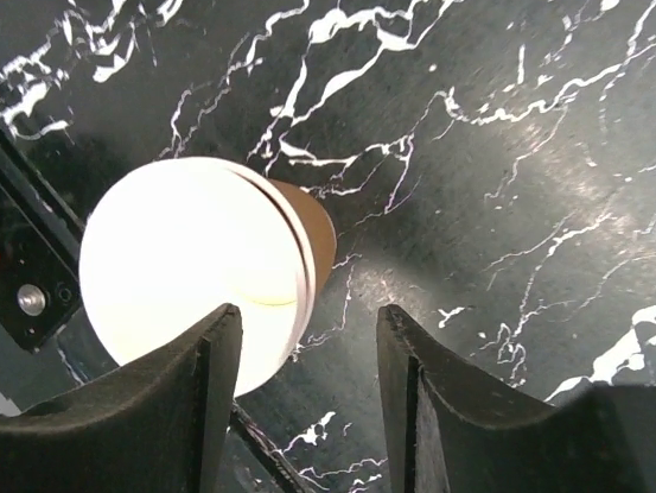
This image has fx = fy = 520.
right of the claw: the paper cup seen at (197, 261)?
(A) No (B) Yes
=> A
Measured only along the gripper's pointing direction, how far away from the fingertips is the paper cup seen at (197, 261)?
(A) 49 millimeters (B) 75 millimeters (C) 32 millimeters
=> C
